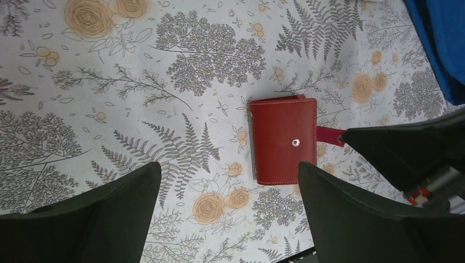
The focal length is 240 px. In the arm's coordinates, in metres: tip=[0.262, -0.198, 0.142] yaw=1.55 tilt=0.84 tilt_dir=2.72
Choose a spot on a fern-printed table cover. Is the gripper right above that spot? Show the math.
Fern-printed table cover: at (134, 76)
Spot straight below the gripper: (185, 138)
Offset right in the image ≈ -0.051 m
Offset up in the image ≈ 0.067 m
Image right, in the arm's axes = (cos(yaw), sin(yaw)) = (cos(1.55), sin(1.55)) = (0.021, 1.000)
Image up, in the arm's axes = (-sin(yaw), cos(yaw)) = (-1.000, 0.021)
Move = offset right × image right + offset up × image up = -0.051 × (0.021, 1.000) + 0.067 × (-1.000, 0.021) = (-0.068, -0.050) m
New position = tip + move = (0.262, -0.198) + (-0.068, -0.050) = (0.194, -0.248) m
Distance to move = √((-0.068)² + (-0.050)²) = 0.084 m
Lined up (within 0.02 m)? 0.084 ≥ 0.02, so no
